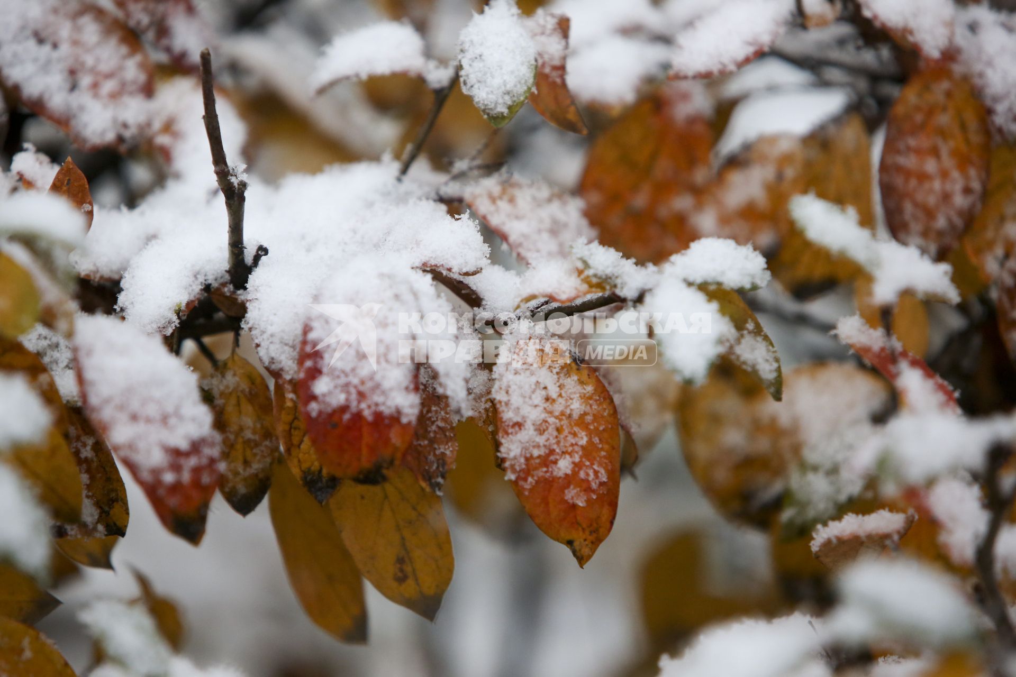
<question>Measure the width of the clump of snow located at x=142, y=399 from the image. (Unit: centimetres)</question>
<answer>Around 1.8 cm, I'd say.</answer>
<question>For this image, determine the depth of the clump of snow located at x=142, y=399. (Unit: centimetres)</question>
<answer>13.6 cm or so.</answer>
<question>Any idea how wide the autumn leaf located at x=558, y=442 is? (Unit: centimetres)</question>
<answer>roughly 2.3 cm</answer>
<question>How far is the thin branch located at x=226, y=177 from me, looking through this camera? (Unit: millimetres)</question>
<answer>Its depth is about 148 mm.</answer>
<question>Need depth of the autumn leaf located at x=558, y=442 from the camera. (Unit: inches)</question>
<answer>It's 6.1 in away.</answer>
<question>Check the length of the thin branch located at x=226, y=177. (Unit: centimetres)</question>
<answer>4.4 cm.</answer>
